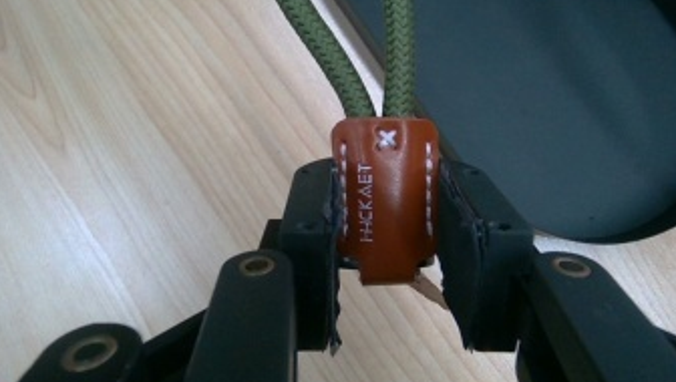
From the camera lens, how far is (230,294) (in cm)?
6.2

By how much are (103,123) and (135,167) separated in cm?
3.5

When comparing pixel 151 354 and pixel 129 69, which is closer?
pixel 151 354

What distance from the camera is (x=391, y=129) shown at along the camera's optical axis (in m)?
0.082

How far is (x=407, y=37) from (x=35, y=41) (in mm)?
282

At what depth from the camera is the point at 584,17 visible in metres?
0.239

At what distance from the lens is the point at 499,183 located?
236mm

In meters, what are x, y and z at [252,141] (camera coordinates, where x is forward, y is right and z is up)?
(0.252, -0.049, 0.029)

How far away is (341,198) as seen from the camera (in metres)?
0.087

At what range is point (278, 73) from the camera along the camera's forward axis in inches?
9.99

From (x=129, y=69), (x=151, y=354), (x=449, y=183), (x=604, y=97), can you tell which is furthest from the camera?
(x=129, y=69)

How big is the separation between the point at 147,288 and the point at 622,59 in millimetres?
295

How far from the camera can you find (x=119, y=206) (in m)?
0.257

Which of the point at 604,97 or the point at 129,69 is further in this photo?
the point at 129,69

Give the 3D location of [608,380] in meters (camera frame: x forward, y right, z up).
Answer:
(0.047, 0.029, -0.020)

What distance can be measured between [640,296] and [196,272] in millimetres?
238

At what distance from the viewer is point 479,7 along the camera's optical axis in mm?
245

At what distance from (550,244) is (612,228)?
0.034 metres

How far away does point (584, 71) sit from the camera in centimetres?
23.6

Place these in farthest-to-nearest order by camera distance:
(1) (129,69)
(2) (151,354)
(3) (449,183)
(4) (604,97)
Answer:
(1) (129,69) → (4) (604,97) → (3) (449,183) → (2) (151,354)

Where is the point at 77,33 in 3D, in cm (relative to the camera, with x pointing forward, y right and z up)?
(26.9, -16.1, 9.8)

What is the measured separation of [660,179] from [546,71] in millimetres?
83
